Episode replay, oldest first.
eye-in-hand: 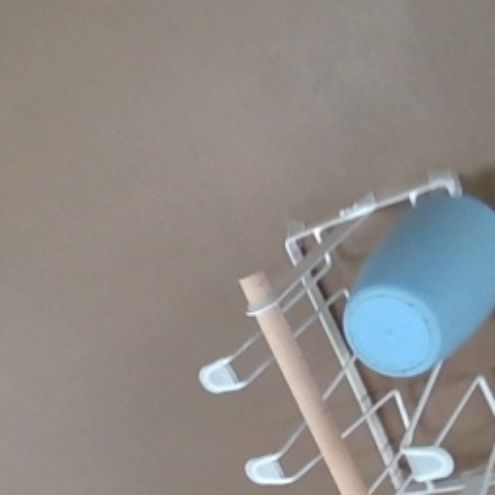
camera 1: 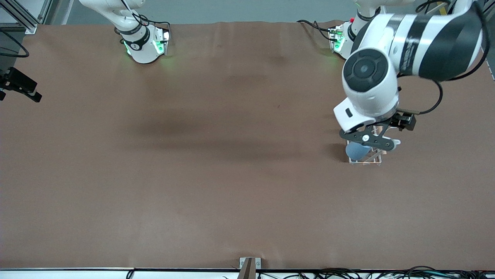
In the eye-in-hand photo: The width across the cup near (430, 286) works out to 6.9 cm.
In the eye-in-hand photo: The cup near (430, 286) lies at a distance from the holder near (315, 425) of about 9.7 cm.
